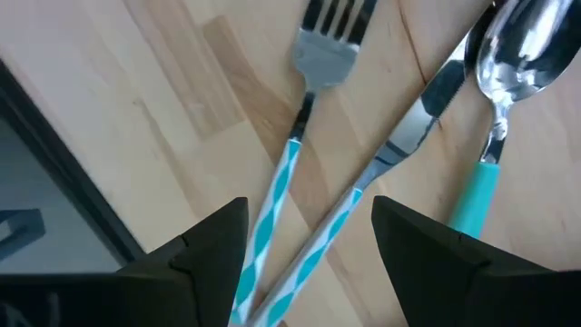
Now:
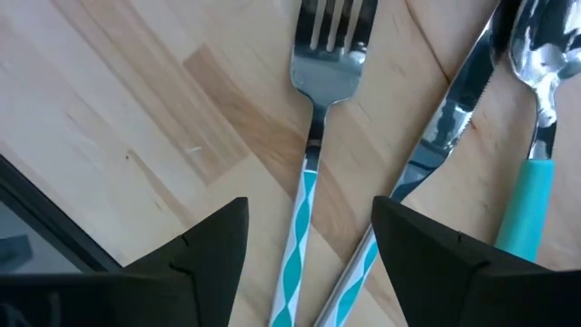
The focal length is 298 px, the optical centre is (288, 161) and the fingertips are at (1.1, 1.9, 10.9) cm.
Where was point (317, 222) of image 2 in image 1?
[293, 190]
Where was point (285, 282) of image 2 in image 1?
[256, 240]
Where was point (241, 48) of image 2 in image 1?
[253, 23]
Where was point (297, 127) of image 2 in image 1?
[290, 102]
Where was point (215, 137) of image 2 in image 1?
[217, 98]
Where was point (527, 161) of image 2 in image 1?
[479, 163]
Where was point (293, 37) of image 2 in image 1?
[301, 20]
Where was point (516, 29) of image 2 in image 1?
[484, 48]
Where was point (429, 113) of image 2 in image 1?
[405, 109]
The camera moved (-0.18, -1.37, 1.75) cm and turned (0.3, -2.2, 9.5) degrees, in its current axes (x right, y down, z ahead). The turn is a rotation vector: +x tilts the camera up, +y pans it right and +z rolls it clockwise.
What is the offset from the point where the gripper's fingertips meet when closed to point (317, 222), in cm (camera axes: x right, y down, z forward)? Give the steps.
In image 1: (293, 190)
Lens distortion: small
Corrected for the turn = (293, 190) rotated by (-0.3, 2.2, -9.5) degrees = (309, 189)
Disparity in y = 189 - 222 = -33 px
Pixels from centre = 189 - 161 = 28 px
Depth = (focal length * move down - pixels from centre * move ahead) / disparity = (298 * (-1.37) - 28 * 1.75) / (-33) = (-408.26 - 49) / (-33) = -457.26 / (-33) = 13.9 cm
Right of the camera = (x - centre x) * depth / focal length = (317 - 288) * 13.9 / 298 = 1.4 cm
Down from the camera = (y - centre y) * depth / focal length = (222 - 161) * 13.9 / 298 = 2.8 cm
From the fingertips = (right, down, depth) - fingertips = (1.4, 2.8, 13.9) - (1.1, 1.9, 10.9) = (0.3, 0.9, 3.0) cm
Between the fingers? no
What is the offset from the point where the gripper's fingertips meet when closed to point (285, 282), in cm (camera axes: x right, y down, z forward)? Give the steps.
In image 1: (256, 240)
Lens distortion: small
Corrected for the turn = (256, 240) rotated by (-0.3, 2.2, -9.5) degrees = (281, 245)
Disparity in y = 245 - 282 = -37 px
Pixels from centre = 245 - 161 = 84 px
Depth = (focal length * move down - pixels from centre * move ahead) / disparity = (298 * (-1.37) - 84 * 1.75) / (-37) = (-408.26 - 147) / (-37) = -555.26 / (-37) = 15.0 cm
Right of the camera = (x - centre x) * depth / focal length = (285 - 288) * 15.0 / 298 = -0.2 cm
Down from the camera = (y - centre y) * depth / focal length = (282 - 161) * 15.0 / 298 = 6.1 cm
From the fingertips = (right, down, depth) - fingertips = (-0.2, 6.1, 15.0) - (1.1, 1.9, 10.9) = (-1.3, 4.2, 4.1) cm
Between the fingers? no
